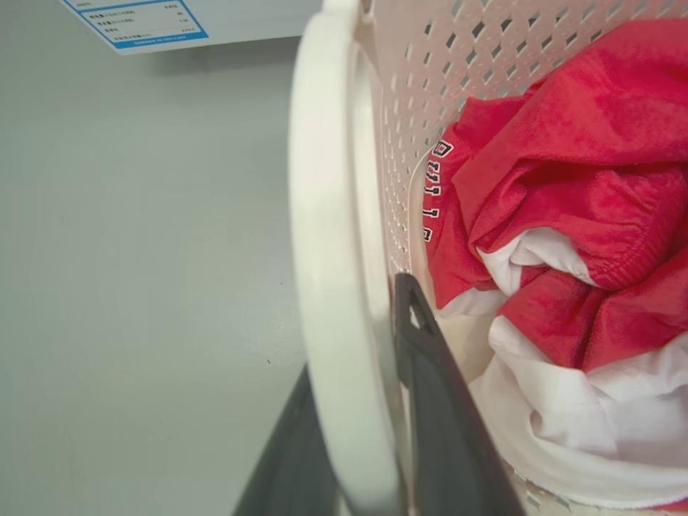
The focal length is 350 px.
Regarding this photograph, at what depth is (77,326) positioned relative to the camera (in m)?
0.258

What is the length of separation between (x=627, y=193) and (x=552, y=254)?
1.40 inches

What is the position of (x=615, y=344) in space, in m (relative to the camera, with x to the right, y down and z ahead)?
(0.106, 0.034, 0.124)

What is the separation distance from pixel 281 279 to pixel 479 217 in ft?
0.491

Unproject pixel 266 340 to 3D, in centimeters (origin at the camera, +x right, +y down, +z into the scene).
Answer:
(-5.2, 5.6, 24.2)

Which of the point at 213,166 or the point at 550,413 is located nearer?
the point at 550,413

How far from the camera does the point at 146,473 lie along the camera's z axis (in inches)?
8.80

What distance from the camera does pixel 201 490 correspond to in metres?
0.216

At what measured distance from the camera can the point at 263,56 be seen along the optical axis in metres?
0.279

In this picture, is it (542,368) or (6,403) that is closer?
(542,368)

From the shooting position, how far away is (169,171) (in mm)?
272

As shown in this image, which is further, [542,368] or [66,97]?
[66,97]

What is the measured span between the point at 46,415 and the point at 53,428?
0.036ft

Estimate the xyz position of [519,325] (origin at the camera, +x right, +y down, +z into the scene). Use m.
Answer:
(0.074, 0.028, 0.139)

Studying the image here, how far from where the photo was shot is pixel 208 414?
0.234 metres

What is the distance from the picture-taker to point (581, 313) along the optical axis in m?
0.135

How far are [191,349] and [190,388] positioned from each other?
0.085 feet

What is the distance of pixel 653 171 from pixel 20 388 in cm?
39.5

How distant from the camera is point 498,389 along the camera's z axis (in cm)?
13.7

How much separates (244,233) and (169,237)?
0.054 meters

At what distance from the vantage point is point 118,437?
0.234 m
